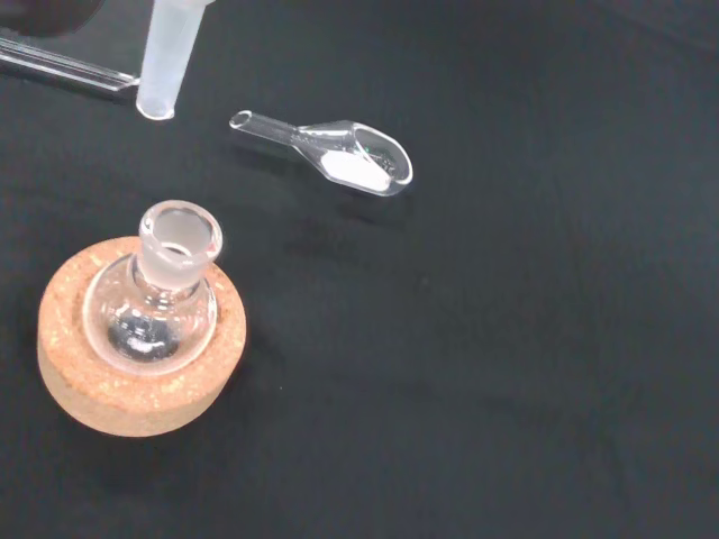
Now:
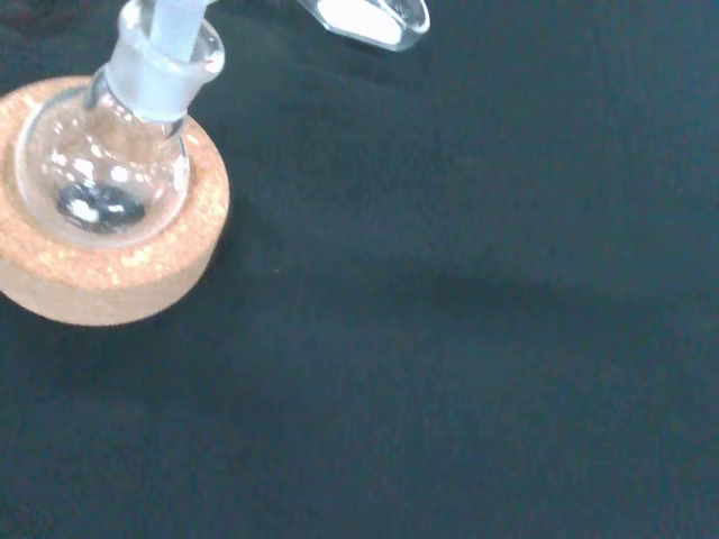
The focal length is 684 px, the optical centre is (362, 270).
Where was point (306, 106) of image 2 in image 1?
[309, 245]
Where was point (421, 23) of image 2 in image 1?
[406, 175]
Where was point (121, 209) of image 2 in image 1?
[162, 345]
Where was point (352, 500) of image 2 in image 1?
out of view
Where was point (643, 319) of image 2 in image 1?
[593, 429]
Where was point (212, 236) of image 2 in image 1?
[231, 365]
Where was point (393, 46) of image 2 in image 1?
[382, 193]
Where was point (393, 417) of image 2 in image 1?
[375, 515]
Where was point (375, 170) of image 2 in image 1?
[365, 298]
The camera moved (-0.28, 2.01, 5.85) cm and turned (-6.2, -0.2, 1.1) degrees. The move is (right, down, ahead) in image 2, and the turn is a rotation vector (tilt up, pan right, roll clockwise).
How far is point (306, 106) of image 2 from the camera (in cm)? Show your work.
In image 1: (309, 245)
Lens distortion: small
Without the rotation = (309, 245) rotated by (6.2, 0.2, -1.1) degrees = (310, 171)
Parallax in y = 171 − 106 = 65 px
Pixels from centre = 171 − 270 = -99 px
Depth = (focal length × move down − pixels from centre × move ahead) / parallax = (684 × 2.01 − (-99) × 5.85) / 65 = (1374.84 − (-579.15)) / 65 = 1953.99 / 65 = 30.1 cm
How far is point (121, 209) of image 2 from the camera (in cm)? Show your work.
In image 1: (162, 345)
Lens distortion: small
Without the rotation = (162, 345) rotated by (6.2, 0.2, -1.1) degrees = (167, 274)
Parallax in y = 274 − 209 = 65 px
Pixels from centre = 274 − 270 = 4 px
Depth = (focal length × move down − pixels from centre × move ahead) / parallax = (684 × 2.01 − 4 × 5.85) / 65 = (1374.84 − 23.4) / 65 = 1351.44 / 65 = 20.8 cm
